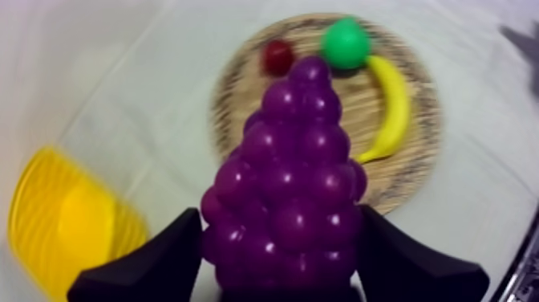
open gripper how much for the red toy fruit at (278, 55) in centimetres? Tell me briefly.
The width of the red toy fruit at (278, 55) is 4.4 cm.

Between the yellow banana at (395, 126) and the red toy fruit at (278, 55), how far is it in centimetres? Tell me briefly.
The red toy fruit at (278, 55) and the yellow banana at (395, 126) are 18.4 cm apart.

